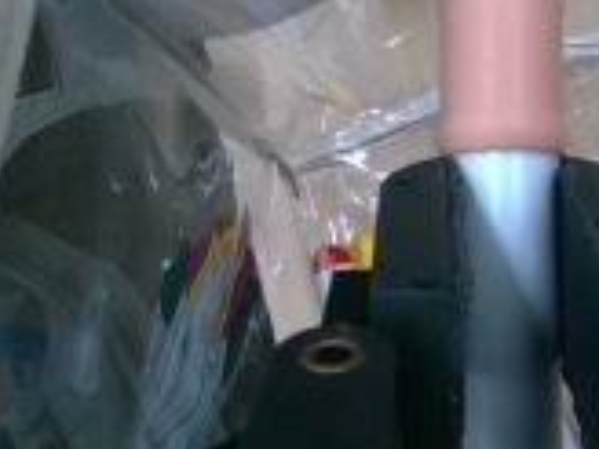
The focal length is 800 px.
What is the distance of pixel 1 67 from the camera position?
0.123 metres

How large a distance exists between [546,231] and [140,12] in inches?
4.09

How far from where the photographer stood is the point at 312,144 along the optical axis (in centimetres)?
32.3

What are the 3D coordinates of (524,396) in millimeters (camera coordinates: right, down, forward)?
(26, 20, 90)

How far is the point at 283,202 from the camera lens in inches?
12.73

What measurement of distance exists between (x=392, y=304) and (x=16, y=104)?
0.254 feet

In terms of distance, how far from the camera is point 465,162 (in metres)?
0.095

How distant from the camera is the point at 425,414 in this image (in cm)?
7.4

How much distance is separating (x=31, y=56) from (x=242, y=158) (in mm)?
203

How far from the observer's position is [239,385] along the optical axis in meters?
0.311

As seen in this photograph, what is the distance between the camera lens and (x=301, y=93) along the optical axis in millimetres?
333

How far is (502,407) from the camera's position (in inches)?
3.55

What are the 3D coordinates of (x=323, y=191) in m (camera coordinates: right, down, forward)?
(0.011, -0.013, 0.321)

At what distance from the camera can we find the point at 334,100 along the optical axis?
0.329m

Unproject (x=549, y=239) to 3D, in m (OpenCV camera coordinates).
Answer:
(0.031, 0.002, 0.095)
